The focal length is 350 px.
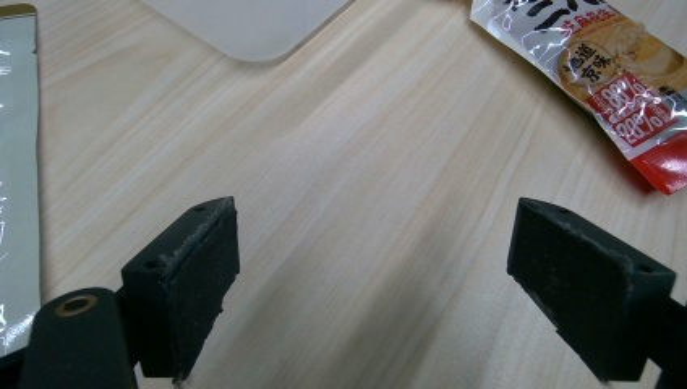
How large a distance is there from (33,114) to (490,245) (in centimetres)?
19.1

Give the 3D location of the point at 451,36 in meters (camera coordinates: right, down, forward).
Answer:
(0.058, -0.085, 0.188)

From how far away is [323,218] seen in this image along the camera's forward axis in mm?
135

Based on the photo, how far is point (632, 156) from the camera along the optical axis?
15.0cm

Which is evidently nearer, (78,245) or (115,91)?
(78,245)

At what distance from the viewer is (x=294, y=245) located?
0.13m

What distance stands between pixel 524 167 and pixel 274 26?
136 millimetres

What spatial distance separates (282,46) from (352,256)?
104 mm

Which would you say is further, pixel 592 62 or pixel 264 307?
pixel 592 62

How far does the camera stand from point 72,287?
4.56 inches

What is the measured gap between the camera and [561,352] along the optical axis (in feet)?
0.40

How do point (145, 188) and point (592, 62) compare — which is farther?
point (592, 62)

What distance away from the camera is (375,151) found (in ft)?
0.49

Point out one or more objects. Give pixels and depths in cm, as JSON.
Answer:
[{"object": "spouted pouch", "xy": [616, 80], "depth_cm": 15.9}]

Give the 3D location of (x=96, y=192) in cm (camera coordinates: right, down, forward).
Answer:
(-9.3, -0.1, 13.2)

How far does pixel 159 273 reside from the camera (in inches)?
2.40

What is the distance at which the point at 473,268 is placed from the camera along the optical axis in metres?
0.13

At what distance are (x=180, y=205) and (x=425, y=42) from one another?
0.470ft
